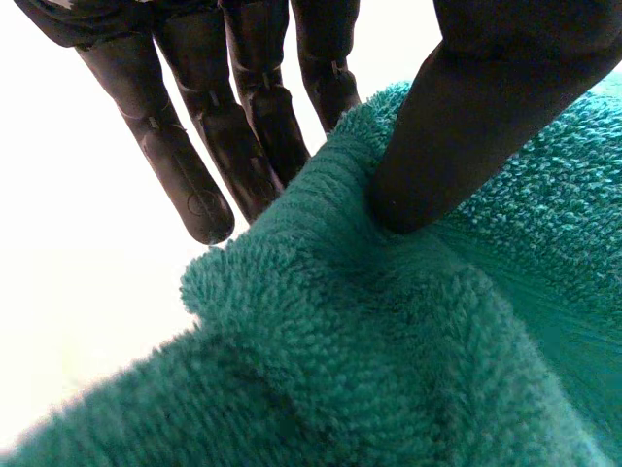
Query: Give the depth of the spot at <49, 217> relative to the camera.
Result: about 55.6cm
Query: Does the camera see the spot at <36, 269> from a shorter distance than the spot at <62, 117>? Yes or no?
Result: yes
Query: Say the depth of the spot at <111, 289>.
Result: about 57.0cm
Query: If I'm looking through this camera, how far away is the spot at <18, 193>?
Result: about 54.3cm
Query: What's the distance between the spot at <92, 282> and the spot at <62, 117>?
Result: about 28.0cm
